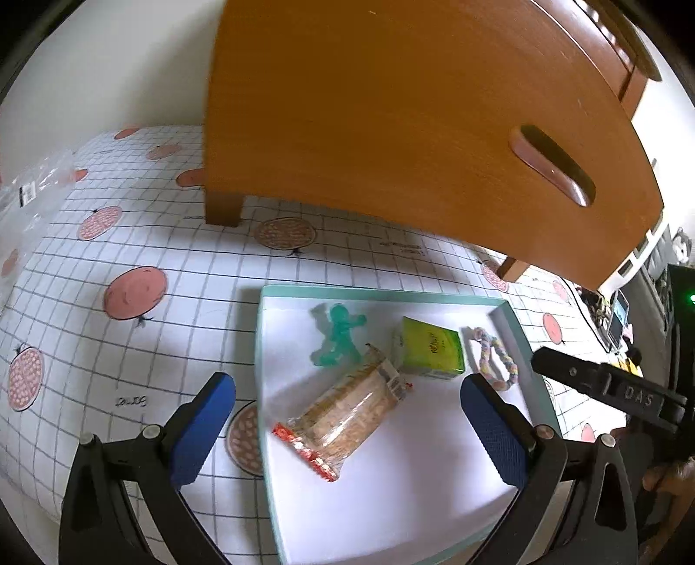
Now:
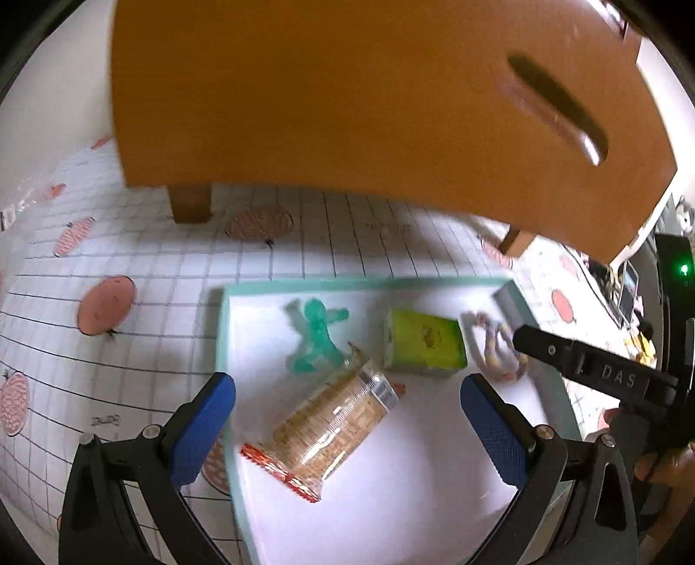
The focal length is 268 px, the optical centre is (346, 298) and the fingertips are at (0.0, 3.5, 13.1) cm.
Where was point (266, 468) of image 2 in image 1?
[294, 447]
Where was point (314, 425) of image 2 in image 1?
[339, 409]
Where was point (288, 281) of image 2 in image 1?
[313, 287]
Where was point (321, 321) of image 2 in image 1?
[345, 324]
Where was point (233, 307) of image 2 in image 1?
[267, 306]
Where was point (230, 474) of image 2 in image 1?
[262, 452]
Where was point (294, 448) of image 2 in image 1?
[322, 428]
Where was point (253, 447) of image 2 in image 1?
[284, 427]
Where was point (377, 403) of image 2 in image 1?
[391, 395]
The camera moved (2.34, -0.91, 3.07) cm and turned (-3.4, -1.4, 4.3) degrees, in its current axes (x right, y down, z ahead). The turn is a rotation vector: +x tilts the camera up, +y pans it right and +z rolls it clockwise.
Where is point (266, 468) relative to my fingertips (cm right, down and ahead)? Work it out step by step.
Match in image 1: (294, 447)
Lens distortion: too large to triangulate
Depth by eye ≈ 12.4 cm
Right of the camera ≈ -4.6 cm
Down from the camera ≈ 9.6 cm
From the fingertips = (right, down, depth) - fingertips = (-4.6, 9.6, 12.4) - (0.0, 3.5, 13.1) = (-4.6, 6.1, -0.7) cm
Between the fingers? no
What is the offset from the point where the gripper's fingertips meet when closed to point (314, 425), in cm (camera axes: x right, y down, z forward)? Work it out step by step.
Match in image 1: (339, 409)
Lens distortion: too large to triangulate
Depth by eye ≈ 13.8 cm
Right of the camera ≈ -1.8 cm
Down from the camera ≈ 7.2 cm
From the fingertips = (right, down, depth) - fingertips = (-1.8, 7.2, 13.8) - (0.0, 3.5, 13.1) = (-1.8, 3.7, 0.7) cm
Between the fingers? no
